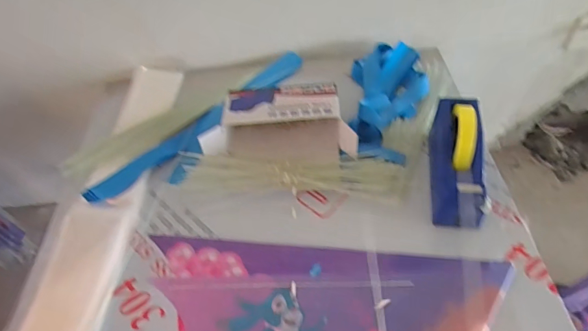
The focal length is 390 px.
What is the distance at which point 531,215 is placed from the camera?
1095 mm

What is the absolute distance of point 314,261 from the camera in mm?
595

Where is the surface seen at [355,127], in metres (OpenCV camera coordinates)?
(0.115, -0.070, 0.716)

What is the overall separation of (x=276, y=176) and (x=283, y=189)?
0.085 feet

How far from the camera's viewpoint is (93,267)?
0.60 m

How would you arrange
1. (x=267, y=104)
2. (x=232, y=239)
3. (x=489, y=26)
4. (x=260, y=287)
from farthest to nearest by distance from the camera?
1. (x=489, y=26)
2. (x=267, y=104)
3. (x=232, y=239)
4. (x=260, y=287)

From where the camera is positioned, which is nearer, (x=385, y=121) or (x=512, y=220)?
(x=512, y=220)

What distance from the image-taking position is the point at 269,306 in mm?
557

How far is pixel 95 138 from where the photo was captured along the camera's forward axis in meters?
0.81

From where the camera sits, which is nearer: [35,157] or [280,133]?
[280,133]

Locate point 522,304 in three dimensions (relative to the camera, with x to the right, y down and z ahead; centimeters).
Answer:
(31.0, 18.9, 52.6)

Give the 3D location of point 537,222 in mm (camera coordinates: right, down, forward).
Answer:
(675, 159, 1075)

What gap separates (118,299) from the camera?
578mm

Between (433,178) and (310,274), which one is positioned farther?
(433,178)

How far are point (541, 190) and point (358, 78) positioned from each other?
2.345 ft

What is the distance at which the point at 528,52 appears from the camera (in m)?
0.96

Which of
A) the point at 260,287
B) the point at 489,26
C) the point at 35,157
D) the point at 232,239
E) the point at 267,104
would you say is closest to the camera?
the point at 260,287

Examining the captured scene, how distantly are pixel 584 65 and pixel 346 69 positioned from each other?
2.112ft

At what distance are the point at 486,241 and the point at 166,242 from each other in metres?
0.50

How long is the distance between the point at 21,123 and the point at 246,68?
66.9 centimetres

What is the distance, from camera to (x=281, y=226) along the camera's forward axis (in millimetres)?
640

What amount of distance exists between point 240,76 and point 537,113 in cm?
87.1

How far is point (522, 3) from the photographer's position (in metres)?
0.87
